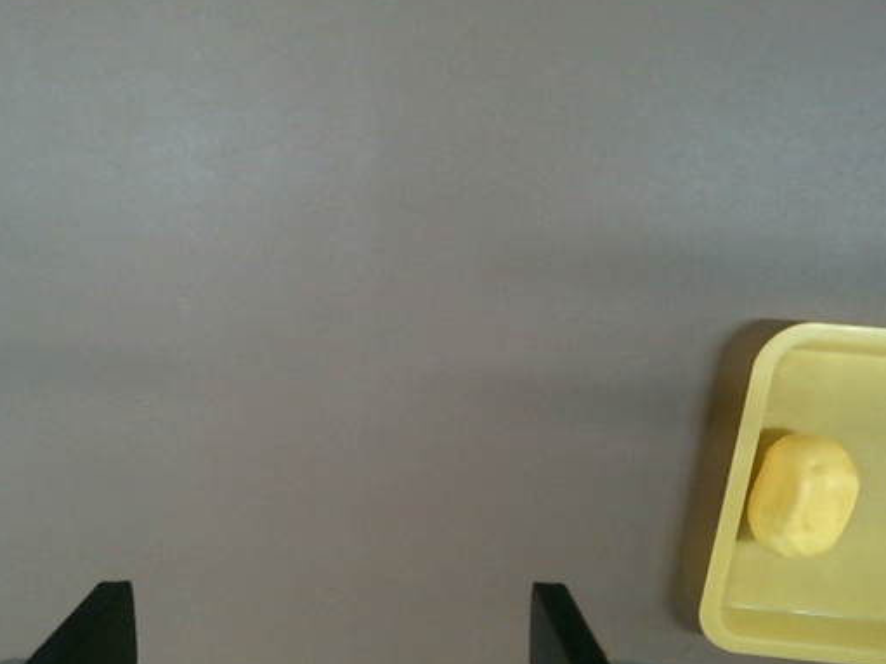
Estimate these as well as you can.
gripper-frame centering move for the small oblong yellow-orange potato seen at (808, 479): 31 centimetres right; 4 centimetres down
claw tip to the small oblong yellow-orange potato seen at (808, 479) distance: 43 centimetres
